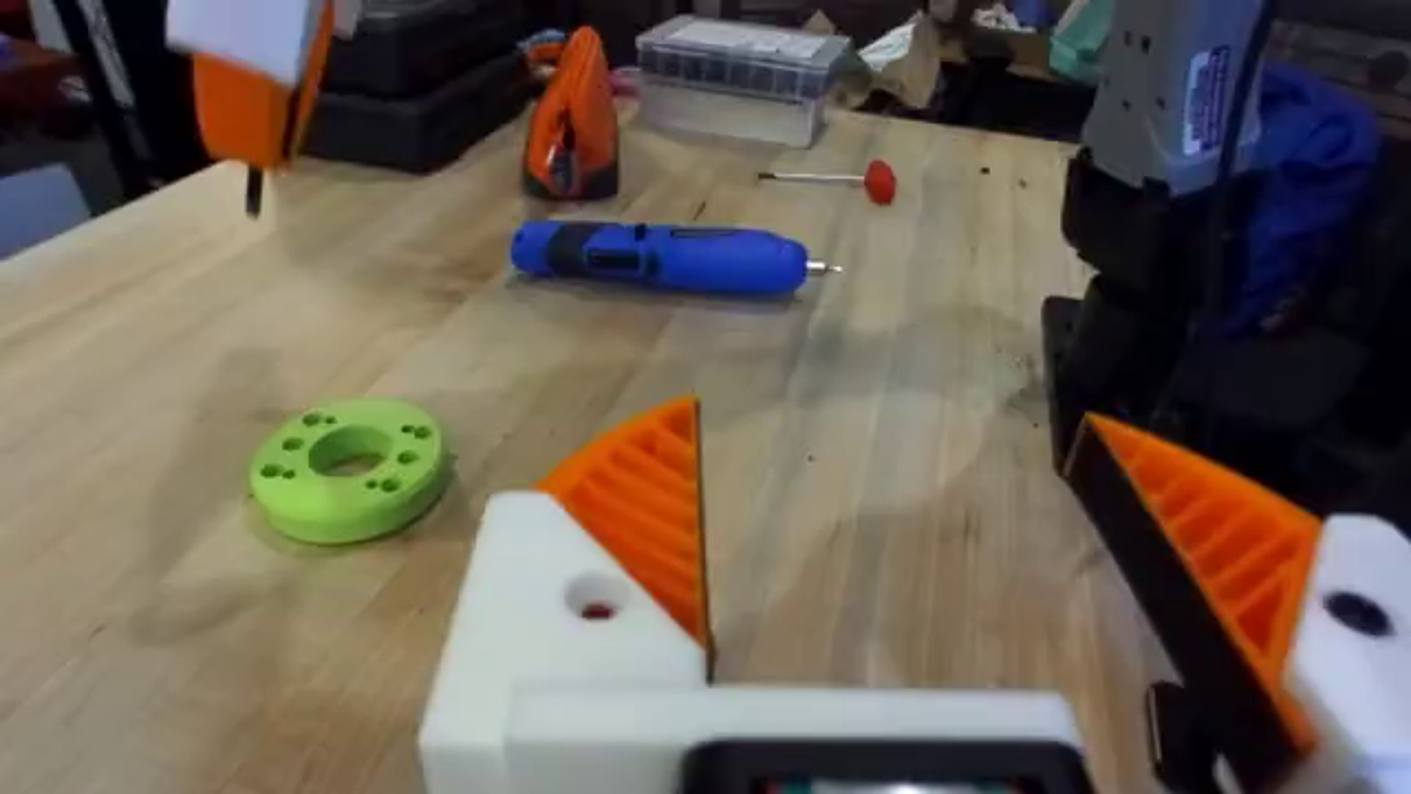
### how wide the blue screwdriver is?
4.0 centimetres

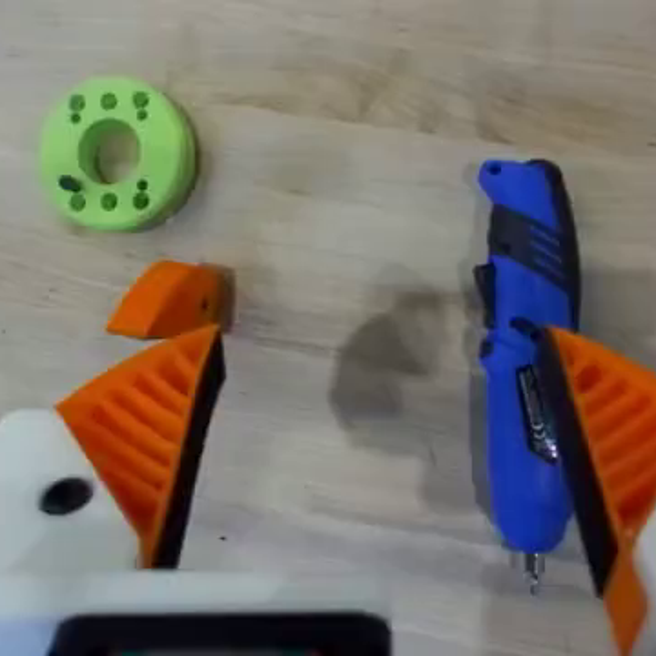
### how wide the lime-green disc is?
8.9 centimetres

